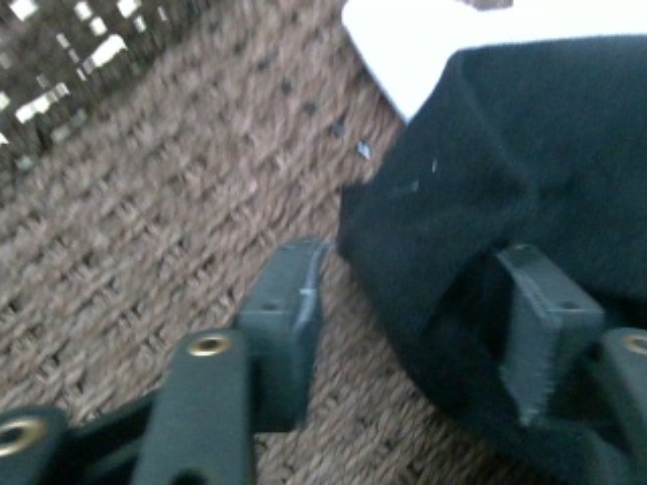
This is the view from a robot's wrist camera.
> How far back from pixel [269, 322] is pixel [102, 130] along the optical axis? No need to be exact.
Something like 87 millimetres.
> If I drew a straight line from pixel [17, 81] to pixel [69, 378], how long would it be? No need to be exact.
The distance is about 95 millimetres.
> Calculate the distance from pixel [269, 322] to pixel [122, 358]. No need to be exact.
It's about 98 millimetres.
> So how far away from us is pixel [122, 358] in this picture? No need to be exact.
Its depth is about 149 millimetres.
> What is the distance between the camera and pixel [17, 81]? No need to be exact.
I'd estimate 143 millimetres.
